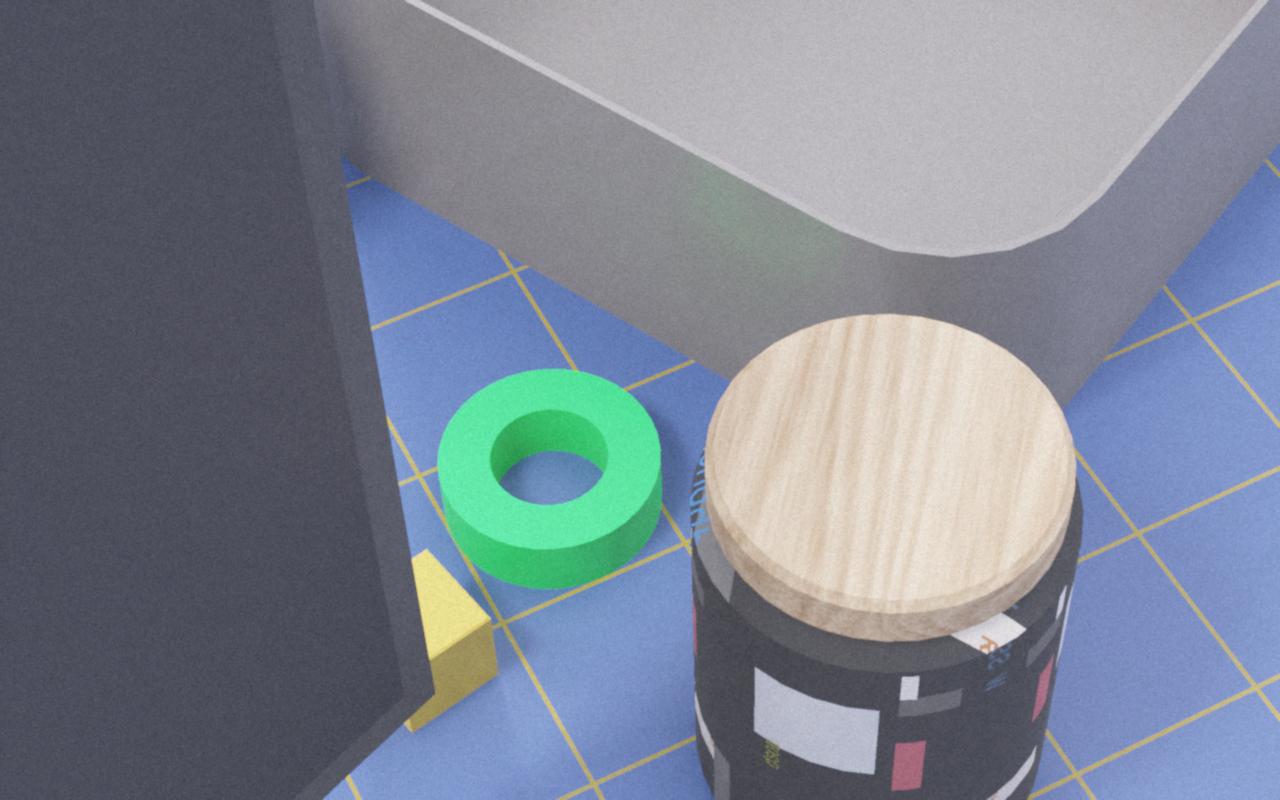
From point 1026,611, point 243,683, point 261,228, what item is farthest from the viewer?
point 1026,611

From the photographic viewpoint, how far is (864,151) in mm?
784

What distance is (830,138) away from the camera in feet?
2.58

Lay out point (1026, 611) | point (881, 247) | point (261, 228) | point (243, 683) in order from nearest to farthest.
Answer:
1. point (261, 228)
2. point (243, 683)
3. point (1026, 611)
4. point (881, 247)

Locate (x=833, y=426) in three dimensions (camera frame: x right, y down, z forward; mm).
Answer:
(42, 6, 570)

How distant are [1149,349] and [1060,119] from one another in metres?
0.09

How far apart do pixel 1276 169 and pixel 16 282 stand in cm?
47.7

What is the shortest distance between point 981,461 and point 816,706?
0.214 ft

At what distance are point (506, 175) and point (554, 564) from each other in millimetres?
120

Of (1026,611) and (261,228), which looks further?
(1026,611)

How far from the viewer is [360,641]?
551mm

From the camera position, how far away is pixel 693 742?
2.185ft

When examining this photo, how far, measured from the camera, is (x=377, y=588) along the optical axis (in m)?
0.54

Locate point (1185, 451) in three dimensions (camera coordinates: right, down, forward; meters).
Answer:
(0.150, 0.014, 0.717)

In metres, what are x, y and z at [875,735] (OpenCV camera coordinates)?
(0.052, 0.074, 0.576)

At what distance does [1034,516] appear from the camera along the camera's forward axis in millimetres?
554

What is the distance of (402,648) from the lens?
0.57 meters

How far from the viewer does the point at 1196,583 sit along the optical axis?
0.69m

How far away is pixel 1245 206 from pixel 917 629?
0.900 feet

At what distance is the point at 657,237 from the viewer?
710 millimetres

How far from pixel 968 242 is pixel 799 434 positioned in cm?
20.8

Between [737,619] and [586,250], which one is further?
[586,250]
